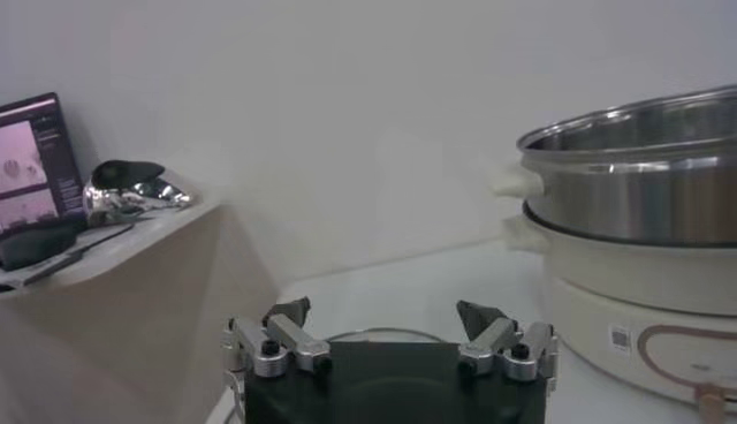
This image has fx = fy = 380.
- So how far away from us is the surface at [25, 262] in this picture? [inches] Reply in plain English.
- The distance from the camera to the surface at [25, 262] is 18.8 in.
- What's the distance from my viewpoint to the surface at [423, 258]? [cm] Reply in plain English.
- The distance from the camera to the surface at [423, 258] is 73.1 cm.
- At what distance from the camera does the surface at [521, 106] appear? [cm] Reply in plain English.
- The camera is separated from the surface at [521, 106] by 66.6 cm.
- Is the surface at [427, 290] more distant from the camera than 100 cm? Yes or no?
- No.
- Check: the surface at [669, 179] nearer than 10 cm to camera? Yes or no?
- No.
